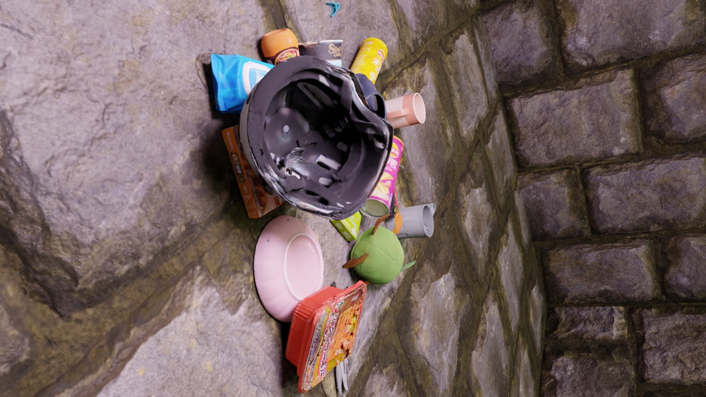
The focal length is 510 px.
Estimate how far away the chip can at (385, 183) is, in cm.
118.3
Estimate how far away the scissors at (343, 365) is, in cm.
104.3
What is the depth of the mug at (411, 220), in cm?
134.0
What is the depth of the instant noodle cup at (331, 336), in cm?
89.8
